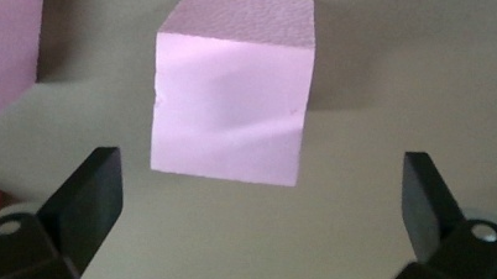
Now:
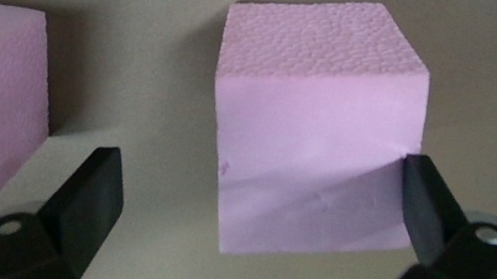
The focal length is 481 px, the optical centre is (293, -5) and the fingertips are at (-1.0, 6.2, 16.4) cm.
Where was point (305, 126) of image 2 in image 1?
[222, 78]
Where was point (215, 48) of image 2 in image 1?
[167, 15]
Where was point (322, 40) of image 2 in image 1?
[249, 18]
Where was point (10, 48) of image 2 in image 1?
[13, 4]
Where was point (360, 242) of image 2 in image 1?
[257, 176]
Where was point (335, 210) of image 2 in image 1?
[239, 147]
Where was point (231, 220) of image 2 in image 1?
[162, 145]
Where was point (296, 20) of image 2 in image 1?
[237, 3]
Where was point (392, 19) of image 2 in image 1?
[313, 11]
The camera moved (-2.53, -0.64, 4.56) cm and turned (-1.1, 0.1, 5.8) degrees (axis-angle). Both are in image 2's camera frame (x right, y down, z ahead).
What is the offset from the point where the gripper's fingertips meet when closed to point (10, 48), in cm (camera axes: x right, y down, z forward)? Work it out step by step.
In image 1: (13, 4)
Lens distortion: small
With the camera's turn undone = (13, 4) rotated by (1.1, -0.1, -5.8) degrees = (14, 23)
Disparity in y = 23 - 48 = -25 px
Pixels from centre = 23 - (-5) = 28 px
Depth = (focal length * move down - pixels from centre * move ahead) / disparity = (481 * (-0.64) - 28 * 4.56) / (-25) = (-307.84 - 127.68) / (-25) = -435.52 / (-25) = 17.4 cm
Right of the camera = (x - centre x) * depth / focal length = (10 - 293) * 17.4 / 481 = -10.2 cm
Down from the camera = (y - centre y) * depth / focal length = (48 - (-5)) * 17.4 / 481 = 1.9 cm
Offset = (right, down, depth) - fingertips = (-10.2, 1.9, 17.4) - (-1.0, 6.2, 16.4) = (-9.2, -4.3, 1.0) cm
Would closing now pinch that exact spot? no
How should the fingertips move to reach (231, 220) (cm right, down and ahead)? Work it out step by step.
In image 1: (162, 145)
Lens distortion: small
With the camera's turn undone = (162, 145) rotated by (1.1, -0.1, -5.8) degrees = (177, 147)
Disparity in y = 147 - 220 = -73 px
Pixels from centre = 147 - (-5) = 152 px
Depth = (focal length * move down - pixels from centre * move ahead) / disparity = (481 * (-0.64) - 152 * 4.56) / (-73) = (-307.84 - 693.12) / (-73) = -1000.96 / (-73) = 13.7 cm
Right of the camera = (x - centre x) * depth / focal length = (231 - 293) * 13.7 / 481 = -1.8 cm
Down from the camera = (y - centre y) * depth / focal length = (220 - (-5)) * 13.7 / 481 = 6.4 cm
Offset = (right, down, depth) - fingertips = (-1.8, 6.4, 13.7) - (-1.0, 6.2, 16.4) = (-0.8, 0.2, -2.7) cm
Would closing now pinch that exact spot? maybe
